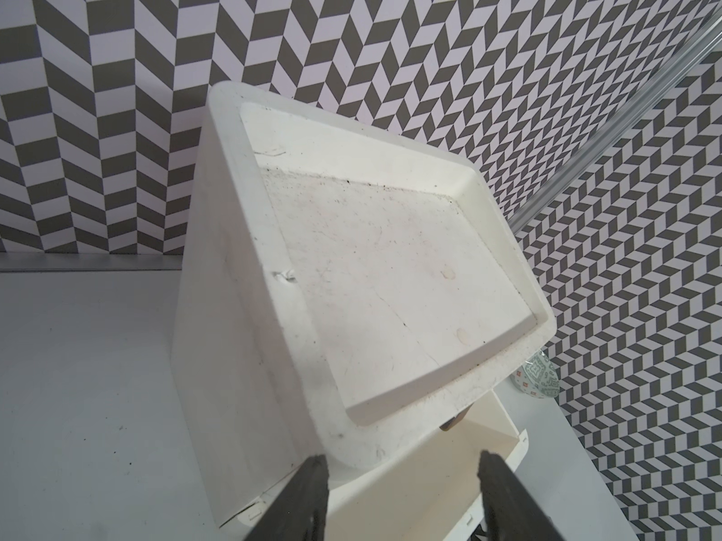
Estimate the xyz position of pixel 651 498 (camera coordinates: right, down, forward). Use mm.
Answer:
(606, 446, 541)

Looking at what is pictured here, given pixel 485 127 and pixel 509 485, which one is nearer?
pixel 509 485

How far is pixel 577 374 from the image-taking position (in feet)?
2.147

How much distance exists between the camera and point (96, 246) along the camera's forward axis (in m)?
0.384

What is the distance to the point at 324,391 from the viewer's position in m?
0.118

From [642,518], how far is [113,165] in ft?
3.429

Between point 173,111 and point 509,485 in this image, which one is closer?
point 509,485

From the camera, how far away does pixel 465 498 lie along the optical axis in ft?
0.816

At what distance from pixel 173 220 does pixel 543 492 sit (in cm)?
68.0

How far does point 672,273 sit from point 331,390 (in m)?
0.739

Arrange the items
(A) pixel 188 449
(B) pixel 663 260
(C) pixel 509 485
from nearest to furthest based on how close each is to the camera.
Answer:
(C) pixel 509 485 < (A) pixel 188 449 < (B) pixel 663 260

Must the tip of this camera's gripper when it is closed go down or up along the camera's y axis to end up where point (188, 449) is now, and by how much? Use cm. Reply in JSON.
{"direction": "down", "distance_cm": 10.8}

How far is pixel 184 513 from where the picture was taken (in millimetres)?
274

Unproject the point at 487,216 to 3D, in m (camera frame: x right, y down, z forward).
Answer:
(0.134, -0.052, 0.309)

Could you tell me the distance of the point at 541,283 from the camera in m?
0.722

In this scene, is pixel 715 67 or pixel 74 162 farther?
pixel 715 67

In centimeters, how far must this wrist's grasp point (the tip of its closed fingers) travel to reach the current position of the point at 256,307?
8.4

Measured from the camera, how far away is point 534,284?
28.5 centimetres

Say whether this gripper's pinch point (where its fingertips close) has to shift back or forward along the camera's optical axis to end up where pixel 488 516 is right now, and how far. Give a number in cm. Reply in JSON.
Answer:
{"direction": "back", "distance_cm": 1.8}

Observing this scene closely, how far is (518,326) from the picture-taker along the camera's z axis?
0.824 ft

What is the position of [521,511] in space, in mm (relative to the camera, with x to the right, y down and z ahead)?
(35, 49, 60)

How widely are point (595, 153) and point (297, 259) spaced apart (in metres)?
0.756

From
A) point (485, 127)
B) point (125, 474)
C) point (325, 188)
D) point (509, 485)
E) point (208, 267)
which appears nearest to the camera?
point (509, 485)

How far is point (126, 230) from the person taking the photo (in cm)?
38.4

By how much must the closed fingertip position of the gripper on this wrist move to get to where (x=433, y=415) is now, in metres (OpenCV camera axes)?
(0.025, 0.010, 0.050)

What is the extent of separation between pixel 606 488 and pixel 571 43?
0.768 metres

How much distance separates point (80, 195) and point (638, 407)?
0.950m
